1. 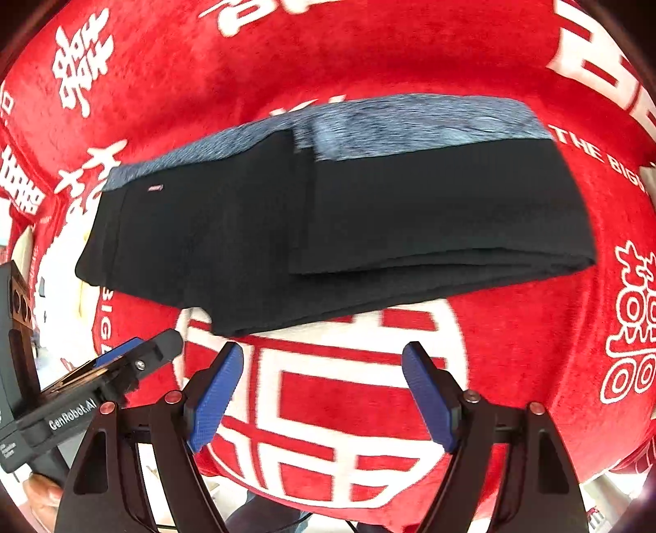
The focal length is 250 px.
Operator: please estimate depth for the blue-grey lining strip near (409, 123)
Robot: 15.2 centimetres
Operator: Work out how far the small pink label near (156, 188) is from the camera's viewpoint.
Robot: 23.8 centimetres
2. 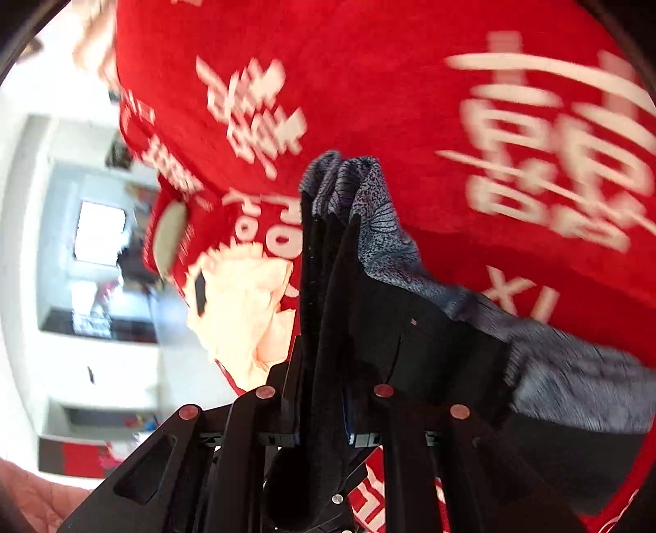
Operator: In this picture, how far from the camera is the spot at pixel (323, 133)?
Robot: 23.3 centimetres
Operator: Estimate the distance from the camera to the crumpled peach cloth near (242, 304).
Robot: 57.1 centimetres
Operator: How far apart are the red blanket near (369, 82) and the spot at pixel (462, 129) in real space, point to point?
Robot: 7.8 centimetres
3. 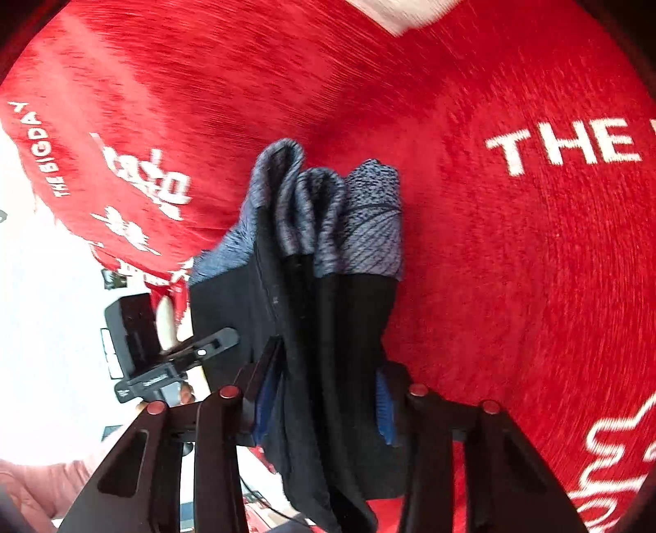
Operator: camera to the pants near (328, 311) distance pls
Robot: 10.7 centimetres
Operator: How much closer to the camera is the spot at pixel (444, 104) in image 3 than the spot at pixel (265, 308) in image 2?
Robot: 40.2 centimetres
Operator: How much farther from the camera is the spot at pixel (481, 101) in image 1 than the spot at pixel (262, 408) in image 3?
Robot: 6.3 centimetres
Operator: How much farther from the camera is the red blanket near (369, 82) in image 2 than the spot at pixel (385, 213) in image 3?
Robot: 4.1 centimetres
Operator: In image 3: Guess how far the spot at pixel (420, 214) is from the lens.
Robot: 13.6 centimetres
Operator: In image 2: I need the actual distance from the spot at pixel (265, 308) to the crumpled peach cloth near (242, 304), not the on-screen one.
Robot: 9.2 centimetres
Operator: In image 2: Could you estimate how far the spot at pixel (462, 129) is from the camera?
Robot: 13.6 centimetres
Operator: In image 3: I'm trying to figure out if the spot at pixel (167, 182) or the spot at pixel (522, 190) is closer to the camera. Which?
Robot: the spot at pixel (522, 190)
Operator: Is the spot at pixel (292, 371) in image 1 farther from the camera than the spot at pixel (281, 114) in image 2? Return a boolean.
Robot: false
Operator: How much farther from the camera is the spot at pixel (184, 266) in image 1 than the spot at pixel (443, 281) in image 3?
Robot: 8.0 centimetres
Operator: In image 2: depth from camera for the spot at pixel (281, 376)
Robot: 9.0 centimetres
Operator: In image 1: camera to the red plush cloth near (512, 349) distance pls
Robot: 13.4 centimetres
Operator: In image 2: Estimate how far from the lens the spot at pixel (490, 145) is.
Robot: 13.0 centimetres
